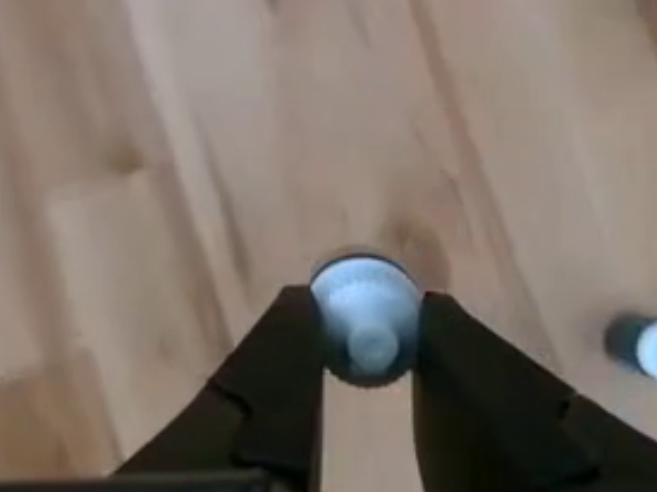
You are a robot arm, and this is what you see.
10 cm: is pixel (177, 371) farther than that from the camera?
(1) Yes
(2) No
(1) Yes
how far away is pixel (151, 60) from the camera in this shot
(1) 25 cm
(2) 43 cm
(1) 25 cm
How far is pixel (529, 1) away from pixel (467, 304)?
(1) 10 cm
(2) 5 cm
(1) 10 cm
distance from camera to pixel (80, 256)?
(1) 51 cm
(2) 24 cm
(2) 24 cm
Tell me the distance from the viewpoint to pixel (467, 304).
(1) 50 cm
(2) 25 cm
(2) 25 cm
